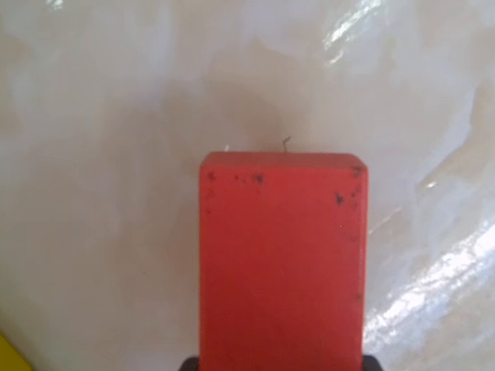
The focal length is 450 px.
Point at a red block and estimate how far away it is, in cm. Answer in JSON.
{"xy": [285, 206], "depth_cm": 7.7}
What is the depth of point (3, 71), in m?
0.11
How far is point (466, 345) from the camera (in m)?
0.12
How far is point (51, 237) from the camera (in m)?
0.12
